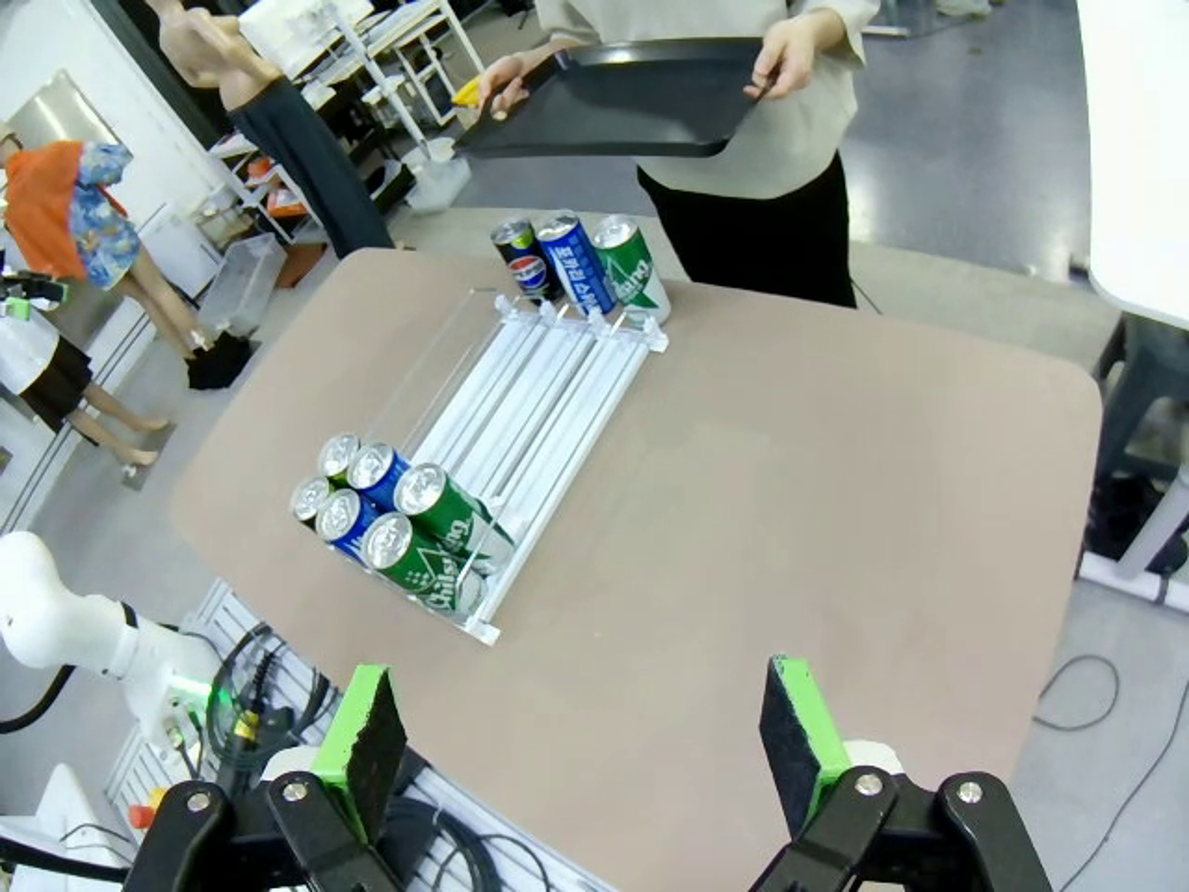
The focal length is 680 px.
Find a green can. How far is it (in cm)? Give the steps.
Position in the image: (439, 506)
Edge pixels: (437, 539), (472, 498)
Size in pixels = sqrt((472 - 437)**2 + (539 - 498)**2) = 54 px
True size ~ 4.7 cm
Distance = focal length * true size / size in pixels = 680 * 4.7 / 54 = 59.2 cm
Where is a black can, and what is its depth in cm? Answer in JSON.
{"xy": [513, 236], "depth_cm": 76.4}
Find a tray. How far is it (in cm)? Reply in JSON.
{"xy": [662, 97], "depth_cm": 66.8}
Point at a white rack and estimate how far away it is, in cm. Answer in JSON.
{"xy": [517, 419], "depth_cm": 75.9}
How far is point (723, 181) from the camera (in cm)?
87.9
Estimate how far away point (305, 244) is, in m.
3.157
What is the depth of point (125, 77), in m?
2.810
